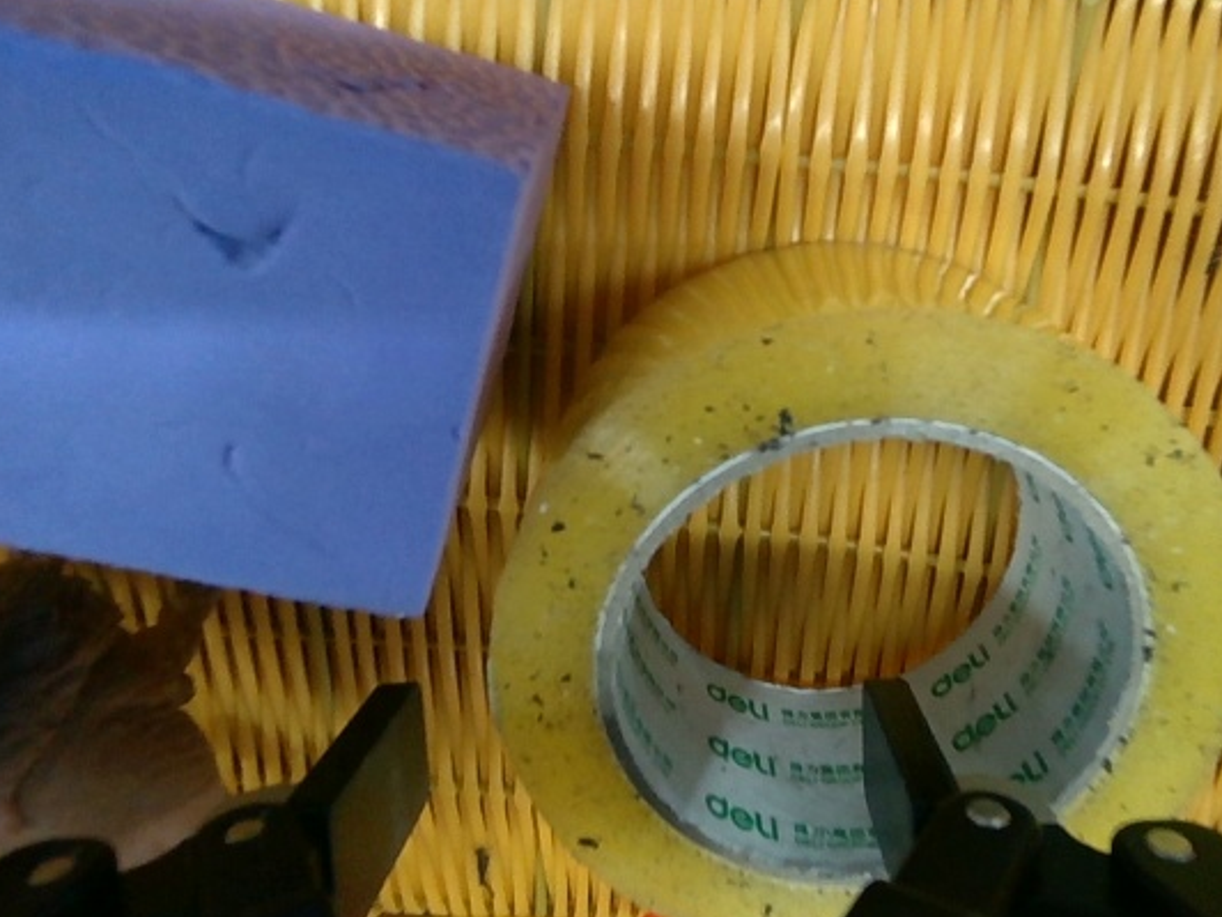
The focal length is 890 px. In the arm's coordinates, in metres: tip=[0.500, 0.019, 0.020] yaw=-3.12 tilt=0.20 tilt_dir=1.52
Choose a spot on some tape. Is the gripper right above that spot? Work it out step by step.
Tape: at (701, 782)
Spot straight below the gripper: (644, 706)
Offset right in the picture ≈ 0.011 m
Offset up in the picture ≈ -0.006 m
Picture right, in the arm's axes = (cos(yaw), sin(yaw)) = (cos(-3.12), sin(-3.12)) = (-1.000, -0.022)
Picture up, in the arm's axes = (-sin(yaw), cos(yaw)) = (0.022, -1.000)
Move = offset right × picture right + offset up × picture up = 0.011 × (-1.000, -0.022) + (-0.006) × (0.022, -1.000) = (-0.011, 0.006) m
New position = tip + move = (0.500, 0.019) + (-0.011, 0.006) = (0.489, 0.025) m
Distance to move = √((-0.011)² + 0.006²) = 0.013 m
Lined up (within 0.02 m)? 0.013 < 0.02, so yes
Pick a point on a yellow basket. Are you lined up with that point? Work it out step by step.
Yellow basket: at (1103, 67)
Spot straight below the gripper: (644, 706)
Offset right in the picture ≈ 0.076 m
Offset up in the picture ≈ 0.110 m
Picture right, in the arm's axes = (cos(yaw), sin(yaw)) = (cos(-3.12), sin(-3.12)) = (-1.000, -0.022)
Picture up, in the arm's axes = (-sin(yaw), cos(yaw)) = (0.022, -1.000)
Move = offset right × picture right + offset up × picture up = 0.076 × (-1.000, -0.022) + 0.110 × (0.022, -1.000) = (-0.074, -0.112) m
New position = tip + move = (0.500, 0.019) + (-0.074, -0.112) = (0.426, -0.093) m
Distance to move = √((-0.074)² + (-0.112)²) = 0.134 m
Lined up (within 0.02 m)? 0.134 ≥ 0.02, so no
